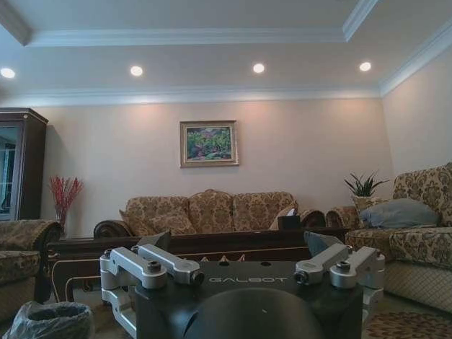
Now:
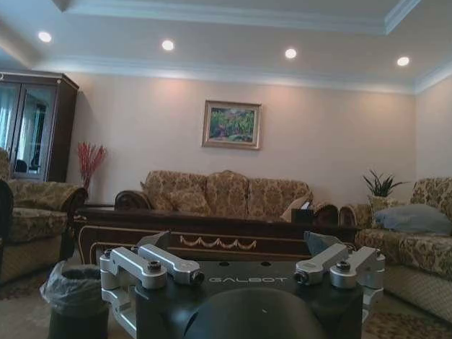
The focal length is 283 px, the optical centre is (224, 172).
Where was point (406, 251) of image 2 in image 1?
[397, 246]
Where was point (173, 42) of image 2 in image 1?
[142, 68]
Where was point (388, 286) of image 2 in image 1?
[385, 285]
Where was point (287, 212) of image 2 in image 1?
[274, 224]
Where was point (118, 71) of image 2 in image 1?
[88, 101]
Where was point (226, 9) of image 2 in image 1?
[191, 31]
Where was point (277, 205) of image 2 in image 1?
[264, 219]
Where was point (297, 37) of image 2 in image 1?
[263, 51]
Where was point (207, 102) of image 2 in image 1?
[181, 123]
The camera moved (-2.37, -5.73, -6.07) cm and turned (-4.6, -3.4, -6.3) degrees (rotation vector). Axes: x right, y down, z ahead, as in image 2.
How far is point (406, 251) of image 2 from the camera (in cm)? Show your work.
In image 1: (397, 246)
Lens distortion: small
With the camera's turn undone = (397, 246) rotated by (4.6, 3.4, 6.3) degrees = (409, 244)
Parallax in y = 244 - 251 = -7 px, too small to triangulate
Depth ≈ 166.9 cm
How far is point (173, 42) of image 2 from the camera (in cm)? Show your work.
In image 1: (142, 68)
Lens distortion: small
With the camera's turn undone = (142, 68) rotated by (4.6, 3.4, 6.3) degrees = (171, 35)
Parallax in y = 35 - 42 = -7 px, too small to triangulate
Depth ≈ 326.0 cm
